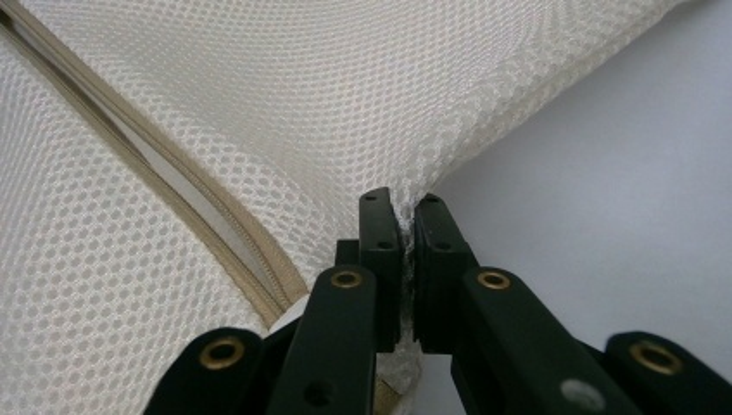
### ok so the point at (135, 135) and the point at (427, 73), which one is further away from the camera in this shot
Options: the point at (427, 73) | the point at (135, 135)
the point at (427, 73)

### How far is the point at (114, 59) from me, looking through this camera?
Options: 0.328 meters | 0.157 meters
0.157 meters

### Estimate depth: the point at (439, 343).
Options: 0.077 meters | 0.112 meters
0.077 meters

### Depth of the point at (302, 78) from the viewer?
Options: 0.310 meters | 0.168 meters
0.168 meters

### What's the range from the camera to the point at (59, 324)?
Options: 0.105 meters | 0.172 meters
0.105 meters

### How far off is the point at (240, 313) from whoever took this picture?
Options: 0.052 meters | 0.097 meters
0.097 meters

